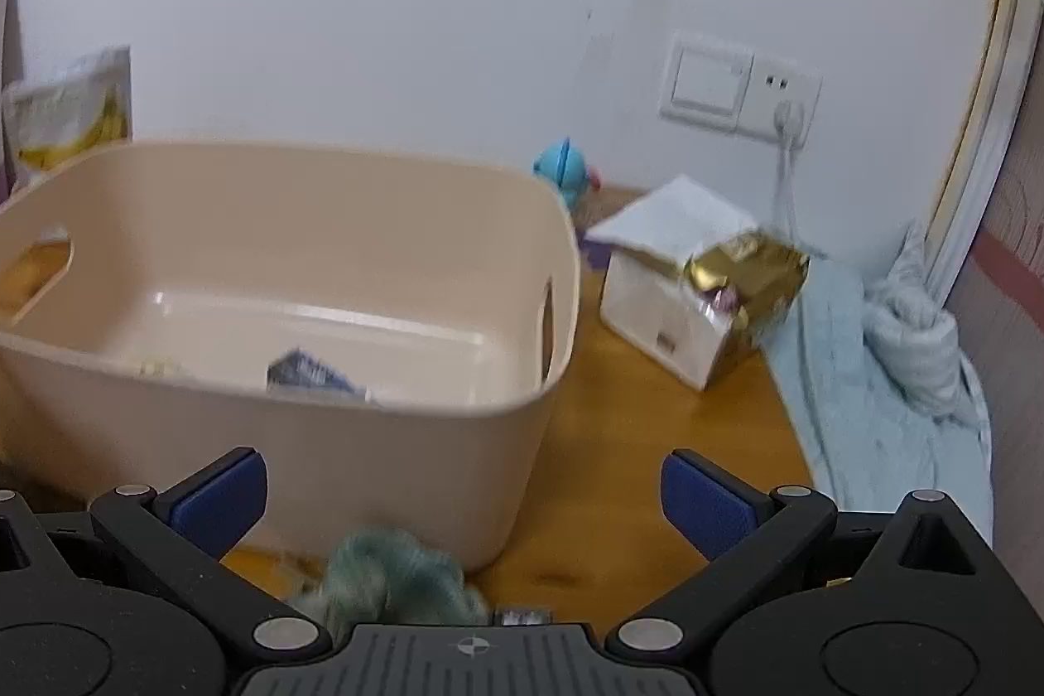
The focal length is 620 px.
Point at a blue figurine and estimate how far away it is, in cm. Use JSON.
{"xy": [565, 167], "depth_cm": 53.5}
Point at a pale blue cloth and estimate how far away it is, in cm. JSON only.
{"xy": [901, 383], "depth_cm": 48.4}
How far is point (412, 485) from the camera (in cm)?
20.2
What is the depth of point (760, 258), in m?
0.397
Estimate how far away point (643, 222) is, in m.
0.421
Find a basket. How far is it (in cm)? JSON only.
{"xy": [396, 416], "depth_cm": 17.9}
